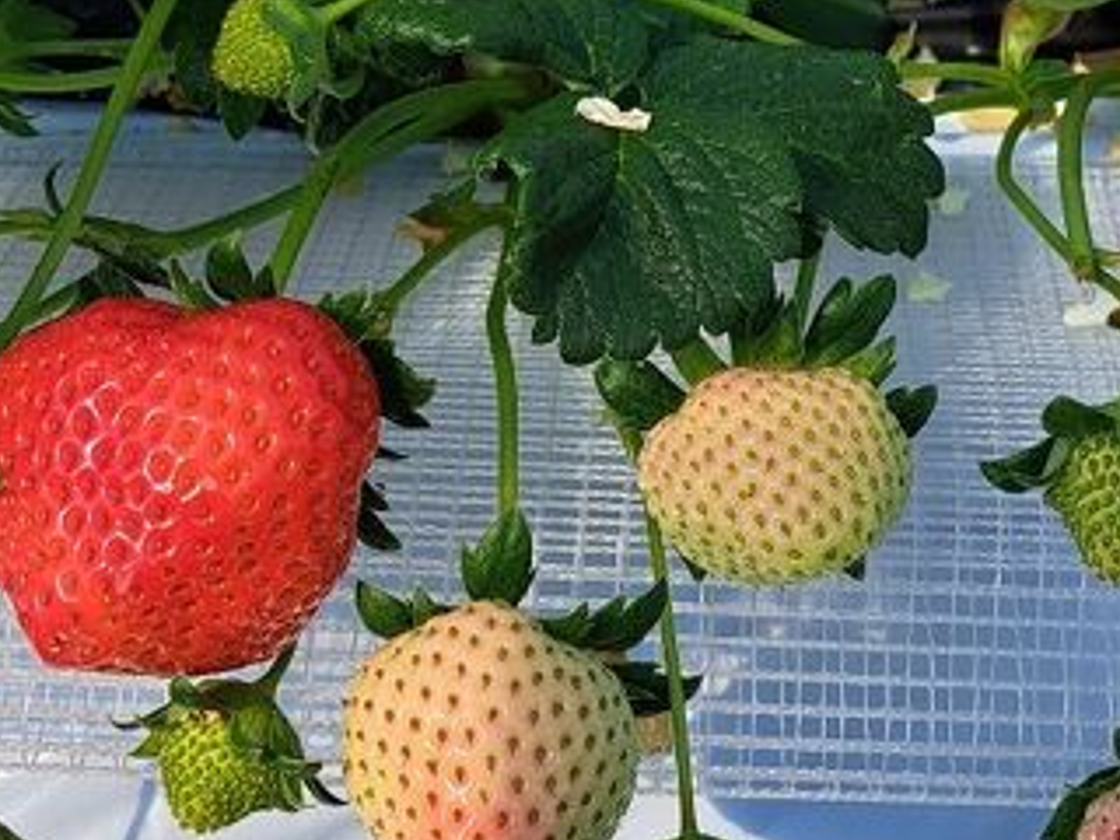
From end to end, how long is the green strawberry leaf located at (670, 159)?
(A) 10 cm
(B) 7 cm
(C) 4 cm
B
Determine the physical width of the green unripe strawberry located at (775, 474).
(A) 12 cm
(B) 3 cm
(C) 24 cm
(D) 6 cm
B
